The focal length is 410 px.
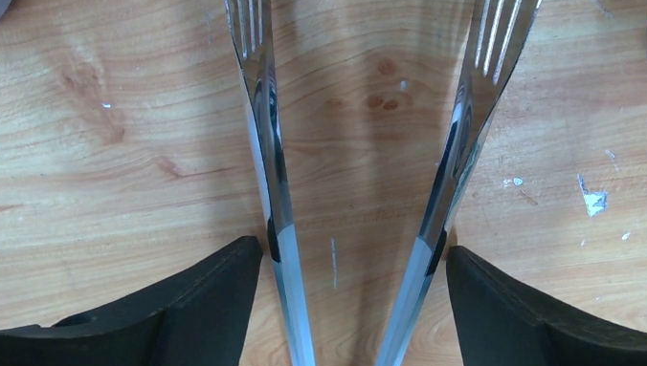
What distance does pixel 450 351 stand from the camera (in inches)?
6.65

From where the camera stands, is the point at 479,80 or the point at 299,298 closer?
the point at 479,80

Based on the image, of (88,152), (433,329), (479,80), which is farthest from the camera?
(433,329)

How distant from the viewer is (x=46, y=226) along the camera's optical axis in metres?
0.16

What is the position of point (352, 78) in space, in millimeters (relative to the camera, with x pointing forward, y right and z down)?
(125, 9, -31)

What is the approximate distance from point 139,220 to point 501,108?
12.9cm

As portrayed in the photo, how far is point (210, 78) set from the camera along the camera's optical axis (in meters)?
0.13

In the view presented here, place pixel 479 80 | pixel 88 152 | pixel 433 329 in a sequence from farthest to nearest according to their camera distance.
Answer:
1. pixel 433 329
2. pixel 88 152
3. pixel 479 80

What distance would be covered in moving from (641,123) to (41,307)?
0.761 feet

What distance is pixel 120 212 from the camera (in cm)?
15.2

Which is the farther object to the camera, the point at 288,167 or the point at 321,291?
the point at 321,291

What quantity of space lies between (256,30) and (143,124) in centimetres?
4.9

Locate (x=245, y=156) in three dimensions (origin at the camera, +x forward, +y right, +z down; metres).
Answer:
(0.139, -0.025, -0.009)

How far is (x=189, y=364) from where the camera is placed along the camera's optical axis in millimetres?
93

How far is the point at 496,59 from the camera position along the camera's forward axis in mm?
117

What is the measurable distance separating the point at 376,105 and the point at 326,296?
78 mm

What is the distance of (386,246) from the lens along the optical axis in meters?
0.15

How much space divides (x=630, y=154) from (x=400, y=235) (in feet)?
0.26

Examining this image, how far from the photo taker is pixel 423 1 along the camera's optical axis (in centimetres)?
11.5

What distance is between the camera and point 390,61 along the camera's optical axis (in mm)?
122

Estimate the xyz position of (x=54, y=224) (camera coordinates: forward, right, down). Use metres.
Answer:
(0.156, -0.098, 0.015)
